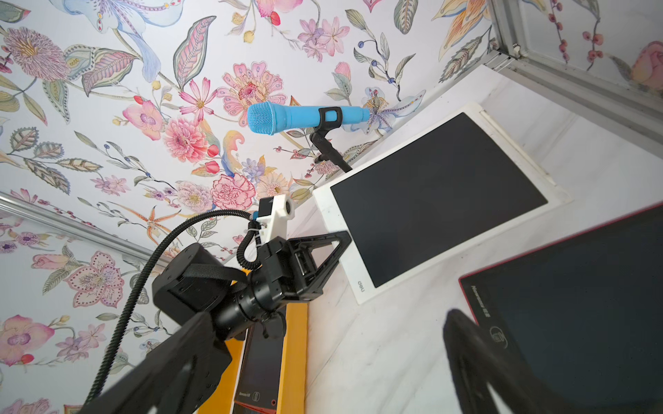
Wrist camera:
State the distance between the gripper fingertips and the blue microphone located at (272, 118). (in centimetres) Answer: 31.9 centimetres
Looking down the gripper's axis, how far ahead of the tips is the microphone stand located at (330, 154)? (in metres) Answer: 0.366 metres
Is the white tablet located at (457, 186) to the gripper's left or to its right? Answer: Right
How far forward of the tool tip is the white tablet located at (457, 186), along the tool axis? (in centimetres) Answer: 18.7 centimetres
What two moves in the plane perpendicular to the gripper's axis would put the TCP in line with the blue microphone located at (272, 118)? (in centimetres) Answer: 8.2 centimetres to the left; 3.2 centimetres up
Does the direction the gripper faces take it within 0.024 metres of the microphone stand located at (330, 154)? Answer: No
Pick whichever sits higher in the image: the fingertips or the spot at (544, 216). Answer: The spot at (544, 216)
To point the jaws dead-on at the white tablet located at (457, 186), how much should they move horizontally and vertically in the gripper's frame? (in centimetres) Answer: 15.3 centimetres to the right; 2.0 centimetres down
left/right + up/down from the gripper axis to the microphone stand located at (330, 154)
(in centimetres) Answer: 0.8 centimetres to the right; 3.8 centimetres down
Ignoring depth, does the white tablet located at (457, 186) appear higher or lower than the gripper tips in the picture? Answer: Higher
